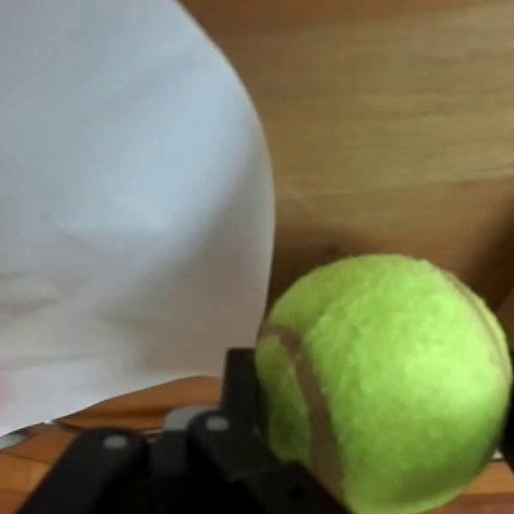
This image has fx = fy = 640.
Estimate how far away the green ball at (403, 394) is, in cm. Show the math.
True size ≈ 5.8 cm
Endpoints: (277, 300), (490, 458)
Size in pixels = √((490 - 277)² + (458 - 300)²) = 265 px
Depth = focal length · true size / size in pixels = 640 · 5.8 / 265 = 14.0 cm
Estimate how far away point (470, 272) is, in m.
0.18
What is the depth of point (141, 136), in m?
0.13
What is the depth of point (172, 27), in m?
0.11
